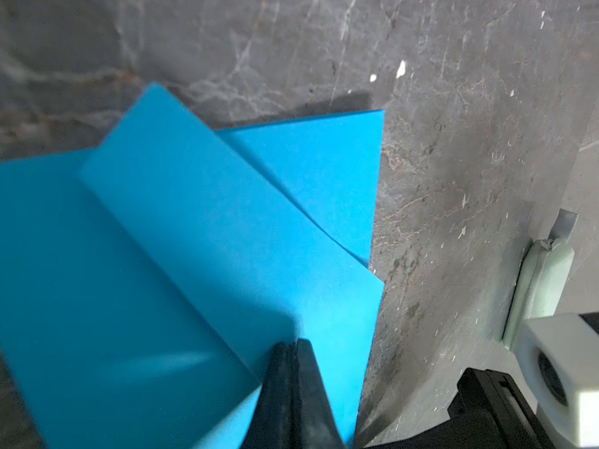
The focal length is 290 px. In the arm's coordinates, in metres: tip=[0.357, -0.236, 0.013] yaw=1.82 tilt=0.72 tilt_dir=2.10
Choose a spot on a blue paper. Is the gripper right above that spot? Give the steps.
Blue paper: pixel (271, 281)
Spot straight below the gripper: (281, 355)
Offset right in the image ≈ -0.007 m
Offset up in the image ≈ 0.032 m
Image right, in the arm's axes = (cos(yaw), sin(yaw)) = (cos(1.82), sin(1.82)) = (-0.247, 0.969)
Image up, in the arm's axes = (-sin(yaw), cos(yaw)) = (-0.969, -0.247)
Move = offset right × image right + offset up × image up = -0.007 × (-0.247, 0.969) + 0.032 × (-0.969, -0.247) = (-0.029, -0.015) m
Target = tip + move = (0.357, -0.236) + (-0.029, -0.015) = (0.328, -0.251) m
Distance to move = √((-0.029)² + (-0.015)²) = 0.033 m
Lined up (within 0.02 m)? 0.033 ≥ 0.02, so no
